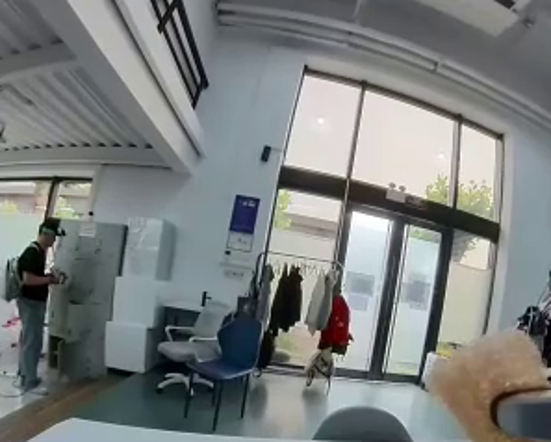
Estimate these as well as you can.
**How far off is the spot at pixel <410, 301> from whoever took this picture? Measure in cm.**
Roughly 356 centimeters.

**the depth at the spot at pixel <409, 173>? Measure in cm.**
Roughly 412 centimeters.

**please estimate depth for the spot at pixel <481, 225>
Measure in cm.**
Roughly 383 centimeters.

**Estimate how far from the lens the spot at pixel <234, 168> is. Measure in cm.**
Roughly 378 centimeters.

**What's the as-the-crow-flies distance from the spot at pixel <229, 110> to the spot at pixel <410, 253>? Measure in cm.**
Roughly 323 centimeters.

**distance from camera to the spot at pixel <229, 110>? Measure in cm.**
Roughly 402 centimeters.

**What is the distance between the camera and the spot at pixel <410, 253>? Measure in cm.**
Roughly 375 centimeters.

